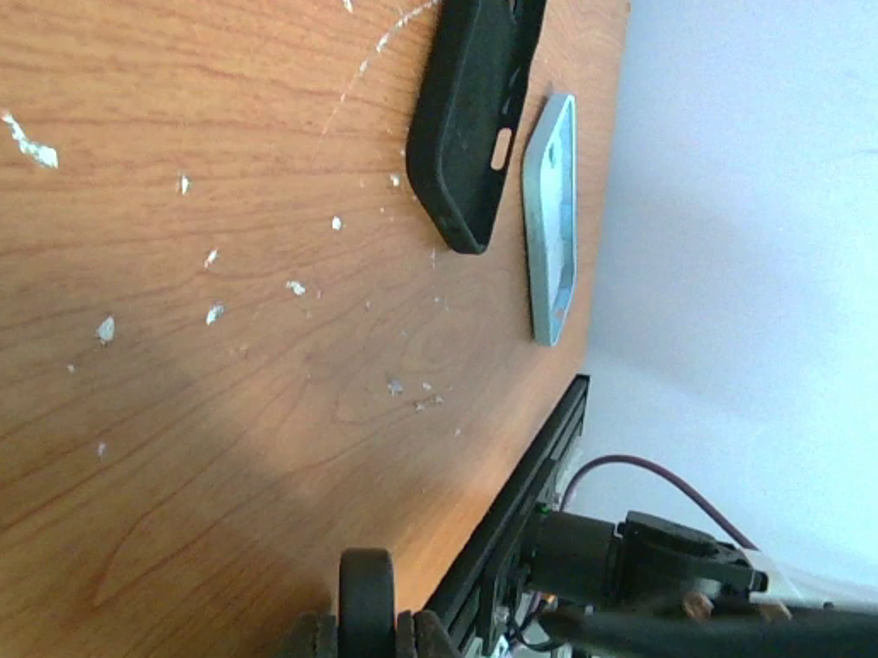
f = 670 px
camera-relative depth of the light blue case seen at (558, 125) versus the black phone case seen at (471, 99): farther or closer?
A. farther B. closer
A. farther

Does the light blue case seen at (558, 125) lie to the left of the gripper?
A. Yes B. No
B. No

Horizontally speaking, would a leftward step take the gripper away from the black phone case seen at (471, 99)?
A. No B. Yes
B. Yes

